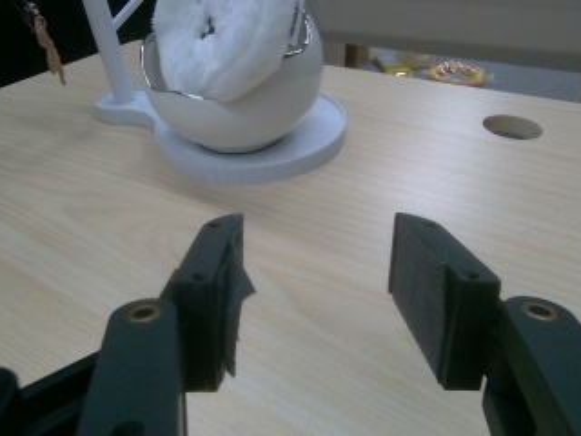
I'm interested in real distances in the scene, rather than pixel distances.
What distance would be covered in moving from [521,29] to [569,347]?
162.8 centimetres

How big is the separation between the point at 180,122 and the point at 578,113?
372mm

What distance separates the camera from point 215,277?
74 mm

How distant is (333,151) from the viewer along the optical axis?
323mm

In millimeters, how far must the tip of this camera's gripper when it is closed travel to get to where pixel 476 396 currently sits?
118

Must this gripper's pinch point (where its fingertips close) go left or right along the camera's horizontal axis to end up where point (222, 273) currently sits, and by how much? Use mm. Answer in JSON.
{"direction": "left", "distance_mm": 20}

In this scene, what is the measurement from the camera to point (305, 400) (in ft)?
0.563

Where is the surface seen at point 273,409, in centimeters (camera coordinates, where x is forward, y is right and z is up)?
(16.9, -0.7, -8.2)

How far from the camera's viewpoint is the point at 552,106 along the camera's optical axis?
0.396 m

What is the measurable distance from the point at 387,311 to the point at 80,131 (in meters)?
0.332

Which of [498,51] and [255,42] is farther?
[498,51]

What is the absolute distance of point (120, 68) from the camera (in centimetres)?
37.7

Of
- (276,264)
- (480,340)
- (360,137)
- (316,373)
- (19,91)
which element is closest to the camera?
(480,340)

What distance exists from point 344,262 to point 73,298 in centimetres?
15.5

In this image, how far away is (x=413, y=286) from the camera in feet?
0.298

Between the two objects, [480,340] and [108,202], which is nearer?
[480,340]

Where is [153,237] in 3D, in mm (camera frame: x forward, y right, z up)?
(256, -90, -12)

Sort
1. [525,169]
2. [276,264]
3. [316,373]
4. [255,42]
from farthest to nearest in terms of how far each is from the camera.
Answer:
[525,169]
[276,264]
[255,42]
[316,373]

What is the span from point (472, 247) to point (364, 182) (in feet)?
0.299

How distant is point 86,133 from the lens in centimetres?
37.4

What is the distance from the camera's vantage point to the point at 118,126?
383 mm

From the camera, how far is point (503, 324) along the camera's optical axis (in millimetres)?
68

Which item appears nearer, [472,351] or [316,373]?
[472,351]

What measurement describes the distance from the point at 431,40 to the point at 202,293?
5.448 feet

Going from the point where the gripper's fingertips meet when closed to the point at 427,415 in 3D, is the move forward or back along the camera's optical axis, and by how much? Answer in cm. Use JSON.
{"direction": "forward", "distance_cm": 5.3}

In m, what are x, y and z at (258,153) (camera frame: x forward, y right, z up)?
(0.307, -0.025, 0.050)

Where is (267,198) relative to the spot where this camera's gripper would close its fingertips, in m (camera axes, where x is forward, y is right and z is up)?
(0.173, -0.023, 0.020)
